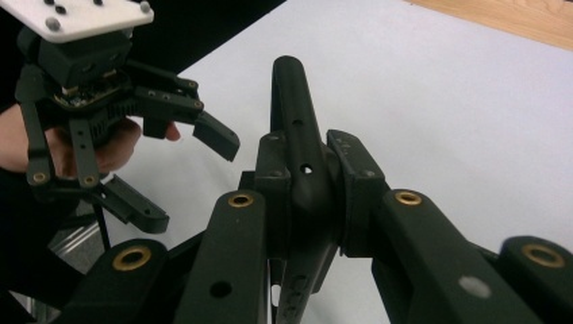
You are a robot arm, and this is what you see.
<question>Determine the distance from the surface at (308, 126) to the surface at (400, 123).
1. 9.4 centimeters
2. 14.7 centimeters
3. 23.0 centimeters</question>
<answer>3. 23.0 centimeters</answer>
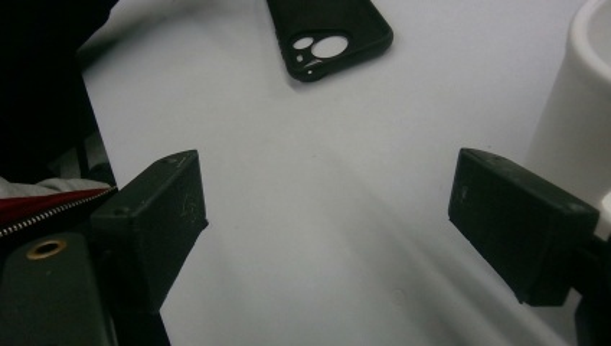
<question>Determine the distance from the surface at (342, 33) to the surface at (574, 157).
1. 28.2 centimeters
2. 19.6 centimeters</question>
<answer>2. 19.6 centimeters</answer>
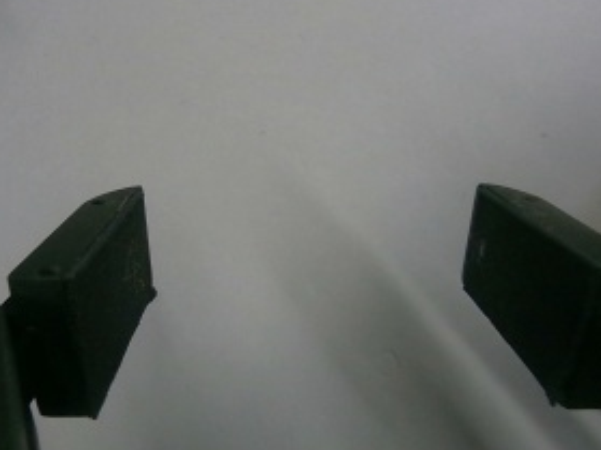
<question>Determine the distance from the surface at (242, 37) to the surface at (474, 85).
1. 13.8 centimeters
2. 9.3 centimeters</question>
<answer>2. 9.3 centimeters</answer>
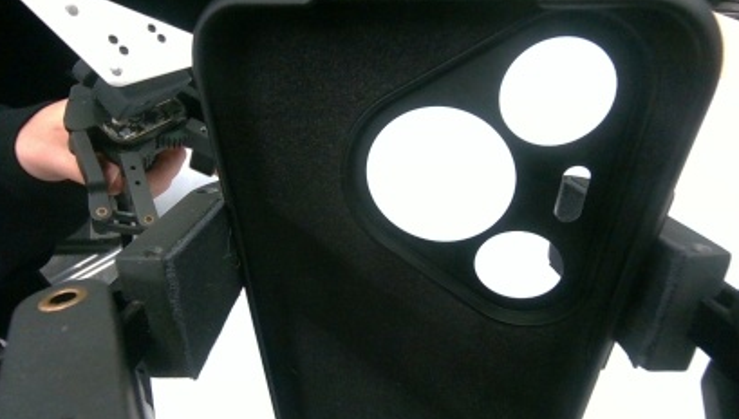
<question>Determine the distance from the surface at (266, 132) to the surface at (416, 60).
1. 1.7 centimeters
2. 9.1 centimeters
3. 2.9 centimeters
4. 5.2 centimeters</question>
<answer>3. 2.9 centimeters</answer>
